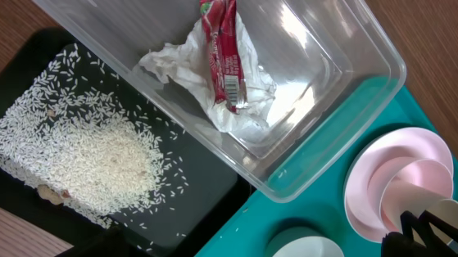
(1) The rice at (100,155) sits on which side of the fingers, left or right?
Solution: left
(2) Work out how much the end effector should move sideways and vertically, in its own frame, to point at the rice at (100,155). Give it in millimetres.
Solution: left 183 mm and down 73 mm
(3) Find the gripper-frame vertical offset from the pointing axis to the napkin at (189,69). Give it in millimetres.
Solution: up 27 mm
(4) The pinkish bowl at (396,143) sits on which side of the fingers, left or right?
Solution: right
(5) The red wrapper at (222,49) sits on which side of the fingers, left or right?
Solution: left
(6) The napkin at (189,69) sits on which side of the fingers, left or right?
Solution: left
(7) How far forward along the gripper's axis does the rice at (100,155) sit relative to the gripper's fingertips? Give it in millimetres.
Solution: 205 mm
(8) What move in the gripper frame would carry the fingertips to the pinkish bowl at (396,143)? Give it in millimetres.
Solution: right 203 mm, down 91 mm and forward 277 mm
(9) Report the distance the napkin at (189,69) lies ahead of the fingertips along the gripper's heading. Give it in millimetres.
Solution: 191 mm
